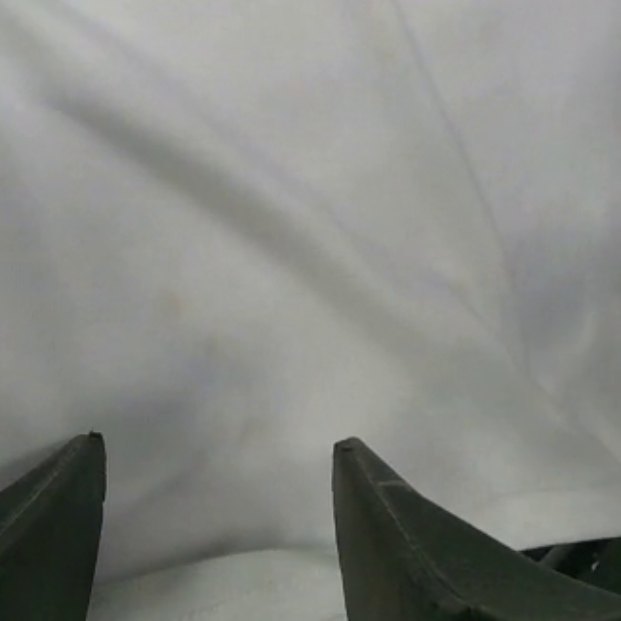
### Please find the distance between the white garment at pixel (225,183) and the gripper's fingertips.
About 6.0 cm

